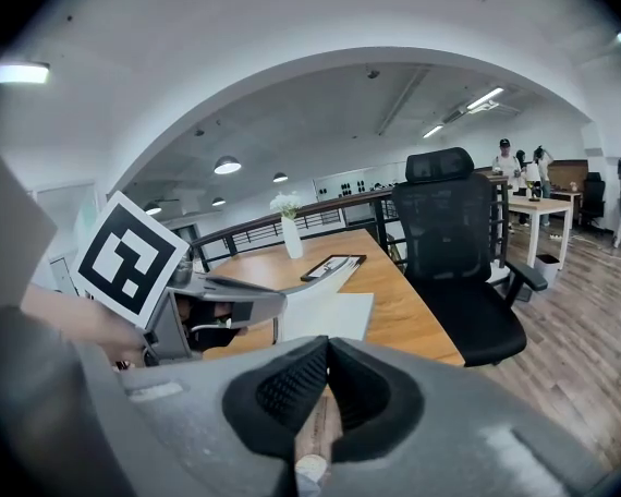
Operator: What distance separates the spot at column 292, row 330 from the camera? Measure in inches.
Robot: roughly 12.1 inches
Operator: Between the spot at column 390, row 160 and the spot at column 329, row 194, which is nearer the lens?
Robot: the spot at column 390, row 160
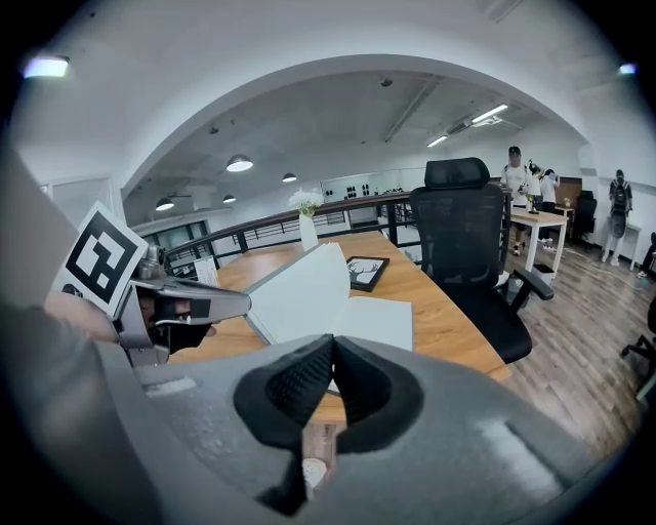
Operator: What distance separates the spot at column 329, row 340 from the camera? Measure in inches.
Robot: roughly 3.8 inches
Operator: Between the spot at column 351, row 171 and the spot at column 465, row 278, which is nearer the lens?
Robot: the spot at column 465, row 278
